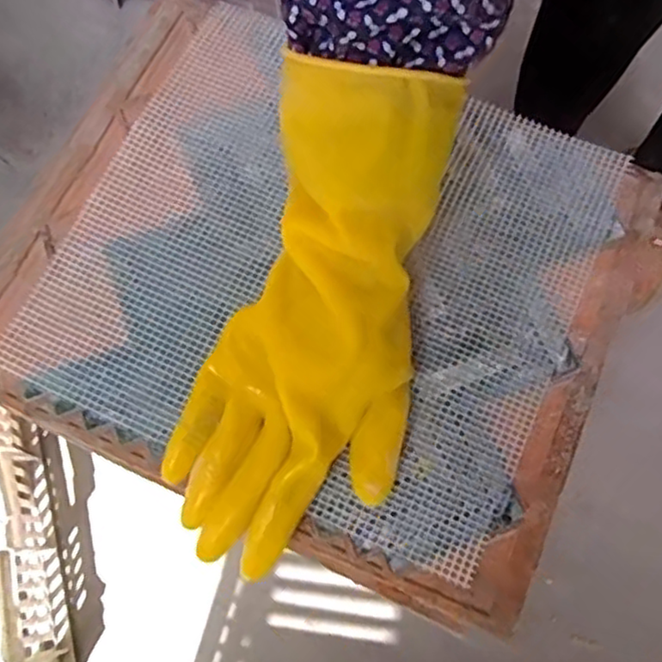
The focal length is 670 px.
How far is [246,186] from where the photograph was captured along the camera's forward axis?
0.417 metres

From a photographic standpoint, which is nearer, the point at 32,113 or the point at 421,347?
the point at 421,347

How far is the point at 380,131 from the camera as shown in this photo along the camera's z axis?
0.298 meters

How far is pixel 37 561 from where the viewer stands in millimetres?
675

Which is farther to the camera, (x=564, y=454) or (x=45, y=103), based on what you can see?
(x=45, y=103)

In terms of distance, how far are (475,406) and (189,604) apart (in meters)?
0.454

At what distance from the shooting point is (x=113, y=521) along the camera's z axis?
2.342 feet

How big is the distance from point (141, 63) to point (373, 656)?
580 mm

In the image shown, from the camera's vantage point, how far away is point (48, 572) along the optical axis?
0.684 m

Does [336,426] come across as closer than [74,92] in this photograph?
Yes

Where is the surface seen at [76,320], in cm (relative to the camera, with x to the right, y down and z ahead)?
(-14.6, -0.6, 39.1)

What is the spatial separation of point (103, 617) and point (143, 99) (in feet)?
1.676

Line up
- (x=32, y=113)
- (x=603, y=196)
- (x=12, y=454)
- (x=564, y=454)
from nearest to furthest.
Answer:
1. (x=564, y=454)
2. (x=603, y=196)
3. (x=12, y=454)
4. (x=32, y=113)

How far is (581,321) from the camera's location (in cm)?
39.5

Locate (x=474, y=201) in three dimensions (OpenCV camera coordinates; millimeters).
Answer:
(89, -80, 411)

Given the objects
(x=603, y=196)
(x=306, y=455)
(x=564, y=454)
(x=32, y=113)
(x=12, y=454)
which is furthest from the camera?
(x=32, y=113)

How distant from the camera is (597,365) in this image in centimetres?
38.4

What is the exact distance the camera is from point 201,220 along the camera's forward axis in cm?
41.2

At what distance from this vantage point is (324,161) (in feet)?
1.000

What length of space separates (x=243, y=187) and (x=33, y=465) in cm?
45.8

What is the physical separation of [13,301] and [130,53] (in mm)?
182

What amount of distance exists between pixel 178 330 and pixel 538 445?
218 millimetres

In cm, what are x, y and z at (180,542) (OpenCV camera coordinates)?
(-15.7, 22.4, 70.6)
